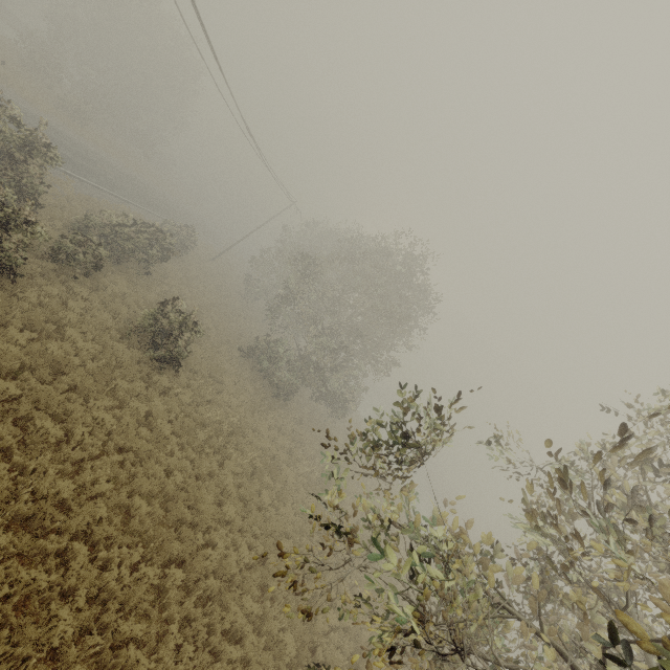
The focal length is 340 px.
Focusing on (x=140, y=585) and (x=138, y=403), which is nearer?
(x=140, y=585)

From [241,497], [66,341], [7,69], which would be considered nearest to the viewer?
[66,341]

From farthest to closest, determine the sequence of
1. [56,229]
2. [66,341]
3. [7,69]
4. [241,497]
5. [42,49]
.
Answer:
[42,49] > [7,69] > [56,229] > [241,497] > [66,341]

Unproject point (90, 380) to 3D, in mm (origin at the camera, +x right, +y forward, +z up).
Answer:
(-7474, 10242, -1392)

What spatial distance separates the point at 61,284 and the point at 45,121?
638 centimetres

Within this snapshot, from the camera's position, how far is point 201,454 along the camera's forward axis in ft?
42.2

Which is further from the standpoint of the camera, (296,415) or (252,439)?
(296,415)

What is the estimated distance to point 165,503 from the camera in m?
10.2

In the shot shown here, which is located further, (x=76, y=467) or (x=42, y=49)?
(x=42, y=49)

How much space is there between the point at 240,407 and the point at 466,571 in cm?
1606

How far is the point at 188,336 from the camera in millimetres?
14359

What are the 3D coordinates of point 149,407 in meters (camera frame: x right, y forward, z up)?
(-6.74, 12.16, -2.64)

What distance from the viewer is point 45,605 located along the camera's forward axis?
632 centimetres

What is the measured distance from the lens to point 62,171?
2150cm

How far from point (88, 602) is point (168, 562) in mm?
2136

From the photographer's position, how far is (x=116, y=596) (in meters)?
7.16

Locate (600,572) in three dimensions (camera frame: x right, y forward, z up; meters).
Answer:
(4.52, 5.71, -4.04)

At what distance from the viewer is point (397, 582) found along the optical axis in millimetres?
18797

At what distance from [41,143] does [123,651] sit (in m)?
17.2

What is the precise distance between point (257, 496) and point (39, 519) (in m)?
7.62

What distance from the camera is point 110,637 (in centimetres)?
657
